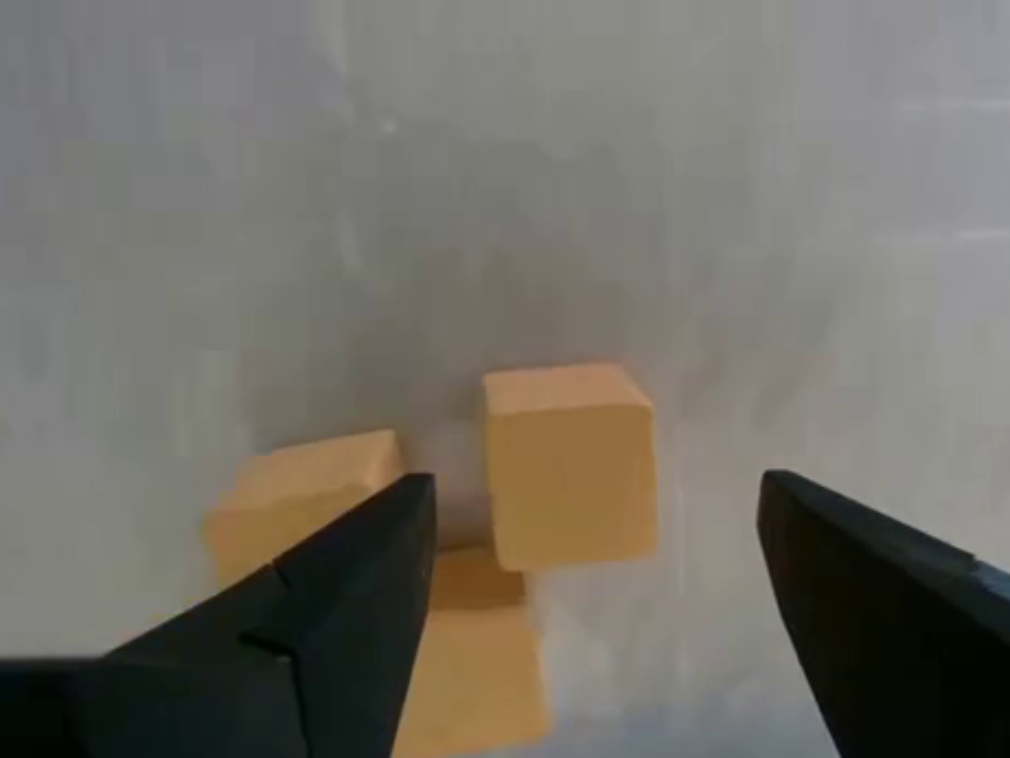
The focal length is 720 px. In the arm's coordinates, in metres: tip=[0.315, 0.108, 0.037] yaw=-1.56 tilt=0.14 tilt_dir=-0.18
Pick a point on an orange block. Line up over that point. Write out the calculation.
Orange block: at (568, 415)
Spot straight below the gripper: (616, 507)
Error right in the picture ≈ -0.008 m
Error up in the picture ≈ 0.015 m
Picture right, in the arm's axes = (cos(yaw), sin(yaw)) = (cos(-1.56), sin(-1.56)) = (0.011, -1.000)
Picture up, in the arm's axes = (-sin(yaw), cos(yaw)) = (1.000, 0.011)
Move = error right × picture right + error up × picture up = -0.008 × (0.011, -1.000) + 0.015 × (1.000, 0.011) = (0.015, 0.008) m
Target = tip + move = (0.315, 0.108) + (0.015, 0.008) = (0.330, 0.116) m
Length of the move = √(0.015² + 0.008²) = 0.017 m
Lined up before moving (within 0.02 m)? 0.017 < 0.02, so yes
